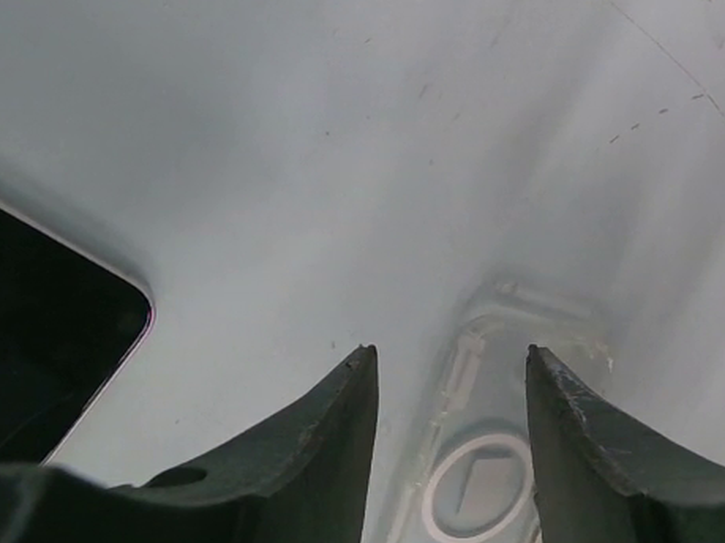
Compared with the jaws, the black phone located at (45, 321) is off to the left.
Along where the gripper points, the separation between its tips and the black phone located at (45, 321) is 0.7 inches.
